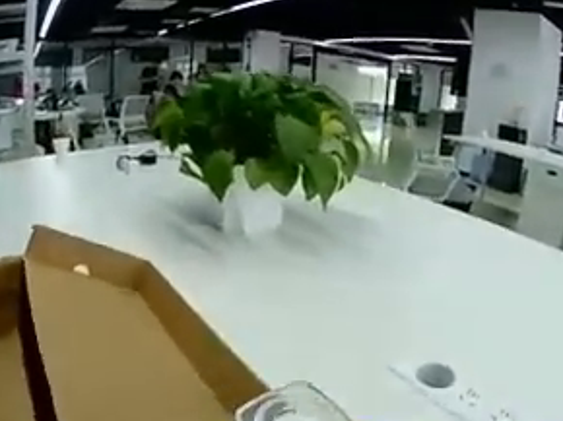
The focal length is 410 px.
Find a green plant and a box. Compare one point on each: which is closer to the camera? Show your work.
Green plant: at (284, 129), depth ~ 57.5 cm
Box: at (30, 375), depth ~ 32.6 cm
Compare the depths: 32.6 < 57.5
Closer to the camera: box
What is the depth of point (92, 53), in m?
5.44
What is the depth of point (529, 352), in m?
0.42
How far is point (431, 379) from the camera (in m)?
0.38
